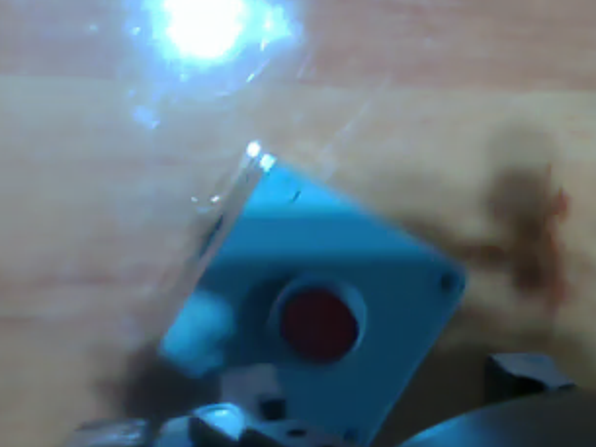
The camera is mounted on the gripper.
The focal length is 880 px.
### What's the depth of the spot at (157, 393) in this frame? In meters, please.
0.366 m

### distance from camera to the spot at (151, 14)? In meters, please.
0.344 m

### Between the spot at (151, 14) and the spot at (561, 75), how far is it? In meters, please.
0.167 m

